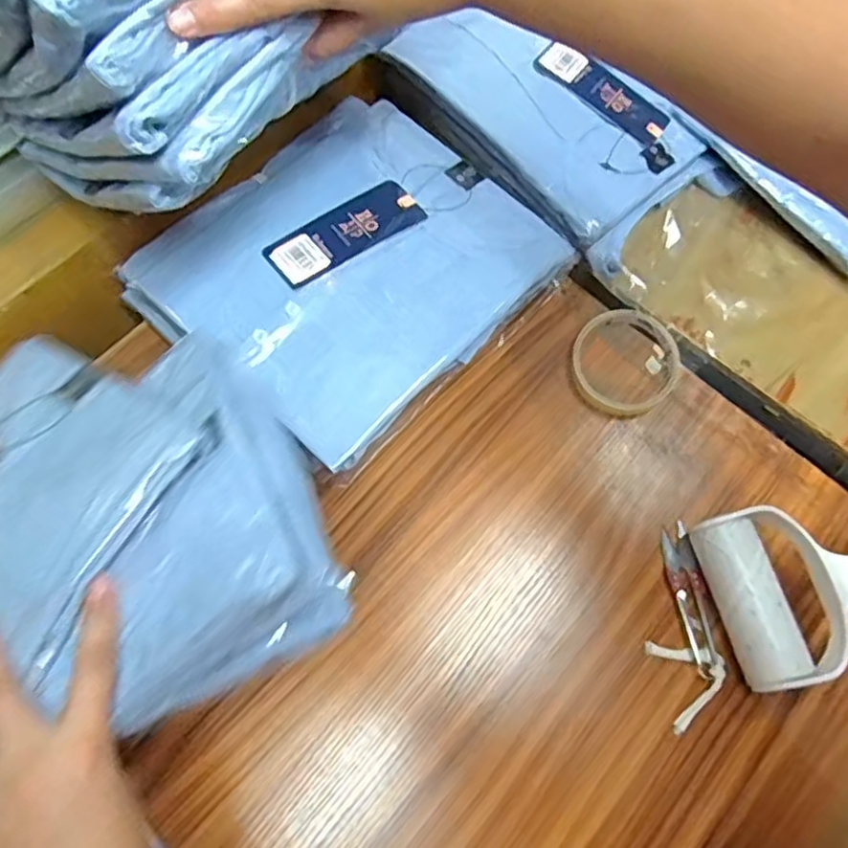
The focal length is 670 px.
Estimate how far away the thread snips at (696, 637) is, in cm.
45.8
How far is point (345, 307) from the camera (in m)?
0.485
